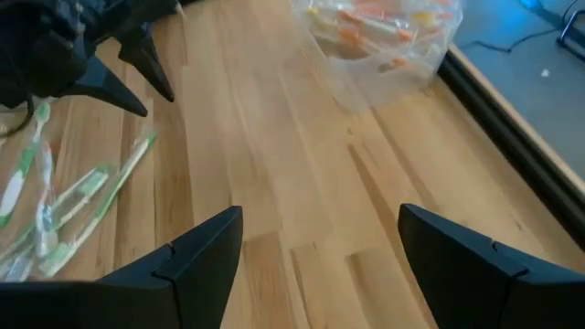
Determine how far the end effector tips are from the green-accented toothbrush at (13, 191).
Around 442 mm to the green-accented toothbrush at (13, 191).
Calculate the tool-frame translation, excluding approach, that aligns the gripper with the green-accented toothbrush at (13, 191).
Shift 363 mm to the left and 103 mm down.
